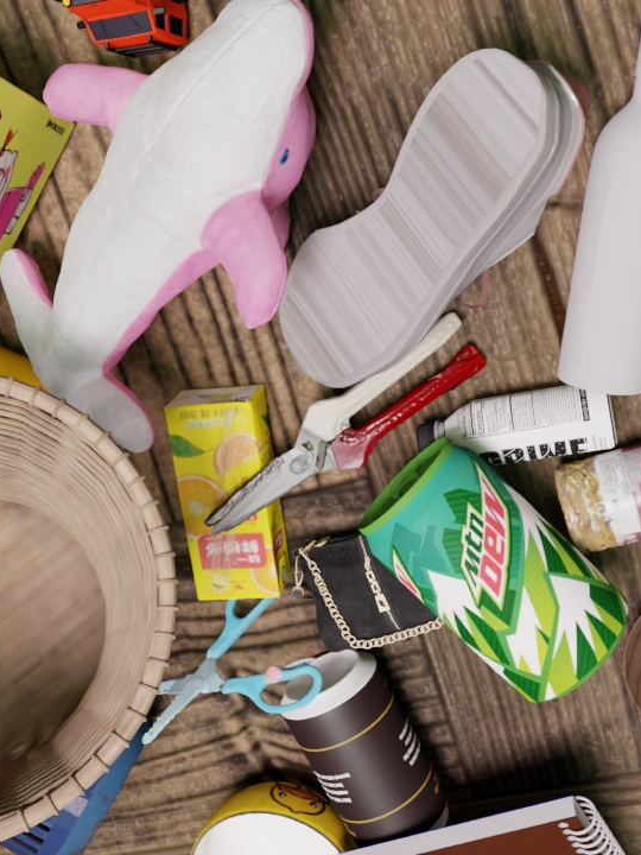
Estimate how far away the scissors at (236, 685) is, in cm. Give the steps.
Edges: (143, 734), (318, 694)
True span across the line of sight ≈ 11.7 cm
Span in pixels = √((318 − 143)² + (734 − 694)²) = 180 px
Focal length ≈ 1090 px
Depth = focal length × true span ÷ span in pixels = 1090 × 11.7 ÷ 180 = 70.8 cm
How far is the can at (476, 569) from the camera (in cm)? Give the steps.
Edges: (395, 476), (597, 671)
True span across the line of sight ≈ 16.0 cm
Span in pixels = √((597 − 395)² + (671 − 476)²) = 281 px
Depth = focal length × true span ÷ span in pixels = 1090 × 16.0 ÷ 281 = 62.1 cm
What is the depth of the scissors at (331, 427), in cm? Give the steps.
Edges: (209, 531), (459, 318)
True span across the line of sight ≈ 19.9 cm
Span in pixels = √((459 − 209)² + (531 − 318)²) = 328 px
Depth = focal length × true span ÷ span in pixels = 1090 × 19.9 ÷ 328 = 66.1 cm
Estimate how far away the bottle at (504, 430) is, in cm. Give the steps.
Edges: (416, 439), (613, 413)
True span across the line of sight ≈ 11.8 cm
Span in pixels = √((613 − 416)² + (439 − 413)²) = 199 px
Depth = focal length × true span ÷ span in pixels = 1090 × 11.8 ÷ 199 = 64.6 cm
